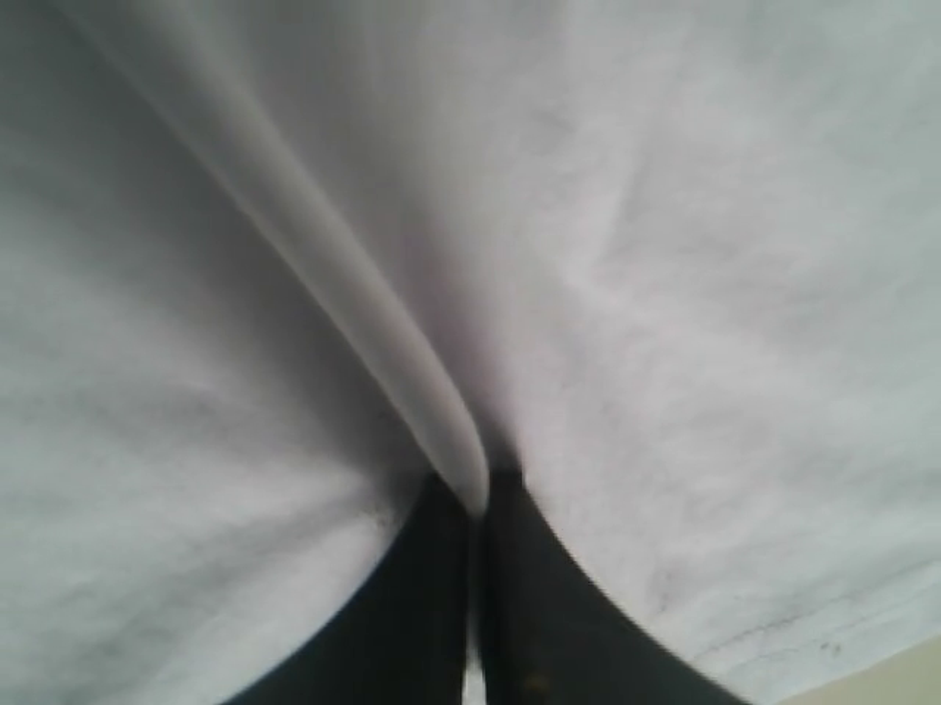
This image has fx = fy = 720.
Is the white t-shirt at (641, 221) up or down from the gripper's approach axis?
Shift up.
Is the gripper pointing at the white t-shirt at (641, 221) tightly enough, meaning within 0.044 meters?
no
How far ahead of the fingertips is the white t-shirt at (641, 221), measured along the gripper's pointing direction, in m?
Looks like 0.006 meters.
